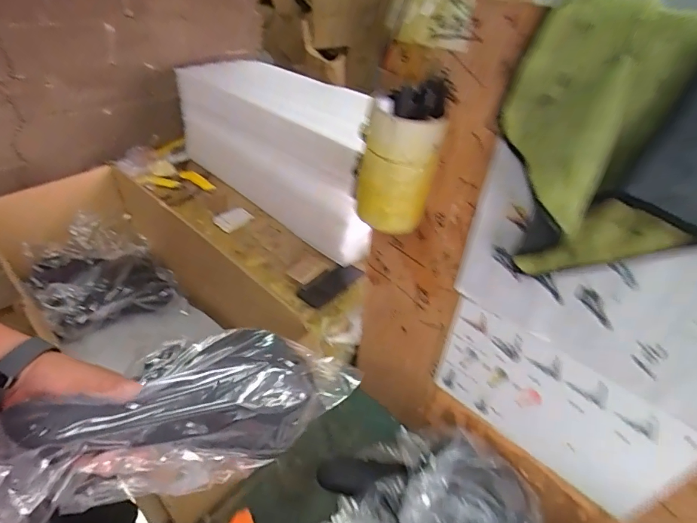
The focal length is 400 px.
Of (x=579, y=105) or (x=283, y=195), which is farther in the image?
(x=283, y=195)

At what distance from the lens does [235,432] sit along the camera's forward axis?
376 mm

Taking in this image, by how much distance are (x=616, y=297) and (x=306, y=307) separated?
2.008 ft

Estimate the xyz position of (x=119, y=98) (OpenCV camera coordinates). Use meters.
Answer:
(-0.687, -0.488, 1.208)

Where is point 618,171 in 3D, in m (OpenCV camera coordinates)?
(0.216, -0.072, 0.322)

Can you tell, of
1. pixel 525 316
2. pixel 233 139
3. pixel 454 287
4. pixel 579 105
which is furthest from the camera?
pixel 233 139

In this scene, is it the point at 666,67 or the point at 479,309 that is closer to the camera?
the point at 666,67

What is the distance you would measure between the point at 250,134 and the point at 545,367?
0.909m

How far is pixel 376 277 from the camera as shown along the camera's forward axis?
2.103 feet

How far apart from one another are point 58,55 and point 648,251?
139.3 cm

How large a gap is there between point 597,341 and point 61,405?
51.8 centimetres

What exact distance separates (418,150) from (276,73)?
3.222 ft

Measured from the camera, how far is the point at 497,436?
0.610 m

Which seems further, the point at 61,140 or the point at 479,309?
the point at 61,140

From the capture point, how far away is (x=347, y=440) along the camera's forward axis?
2.438 feet

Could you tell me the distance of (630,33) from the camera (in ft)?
0.946

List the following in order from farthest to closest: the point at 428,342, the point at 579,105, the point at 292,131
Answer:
the point at 292,131 > the point at 428,342 > the point at 579,105

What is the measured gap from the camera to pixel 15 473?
1.063ft

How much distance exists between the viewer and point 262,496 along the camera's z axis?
675 mm

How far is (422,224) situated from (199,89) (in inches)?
36.57

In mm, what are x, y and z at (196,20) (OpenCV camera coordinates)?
(-491, -780, 1307)

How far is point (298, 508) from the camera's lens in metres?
0.668

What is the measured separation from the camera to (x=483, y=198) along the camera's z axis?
0.454m
